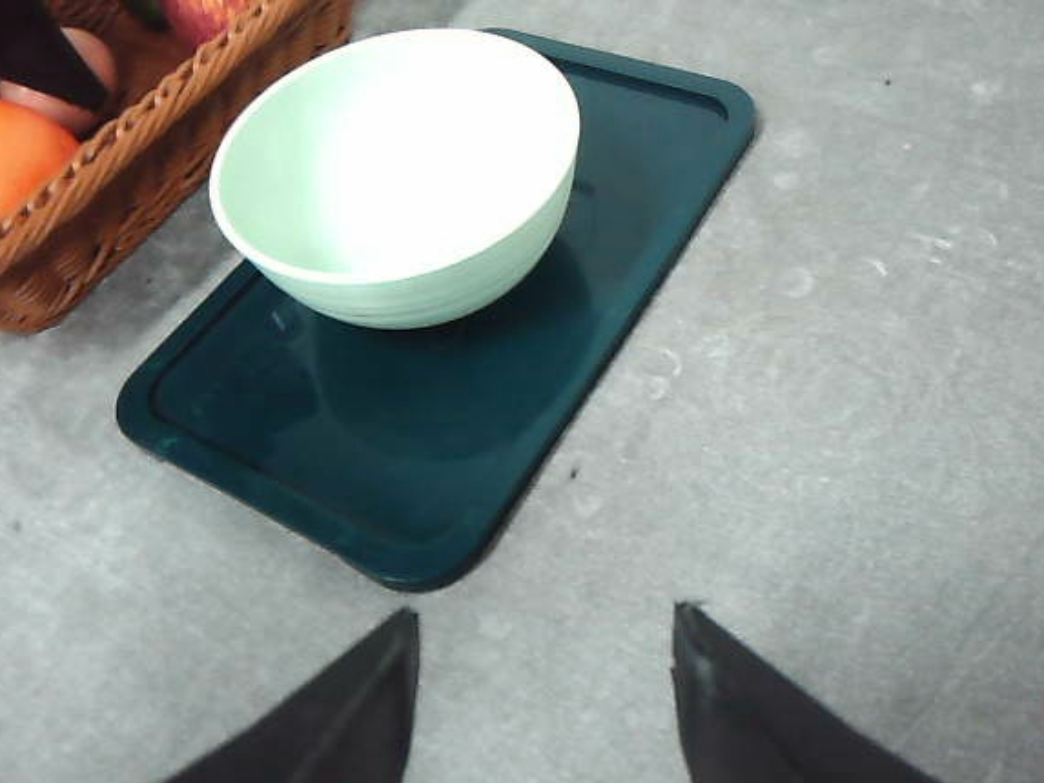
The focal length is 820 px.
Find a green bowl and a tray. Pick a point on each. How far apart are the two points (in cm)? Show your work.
Green bowl: pixel (390, 183), depth: about 34.6 cm
Tray: pixel (390, 445), depth: about 29.8 cm
Gap in the image plane: about 11.0 cm
Depth gap = 34.6 - 29.8 = 4.8 cm
Distance = sqrt(gap in the image plane^2 + depth gap^2) = sqrt(11.0^2 + 4.8^2) = 12.0 cm
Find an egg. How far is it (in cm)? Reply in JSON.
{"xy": [95, 53], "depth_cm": 39.2}
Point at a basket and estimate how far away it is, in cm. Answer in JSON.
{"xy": [39, 263], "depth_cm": 32.0}
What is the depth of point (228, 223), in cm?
28.2
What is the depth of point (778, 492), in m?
0.274
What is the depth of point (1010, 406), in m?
0.280
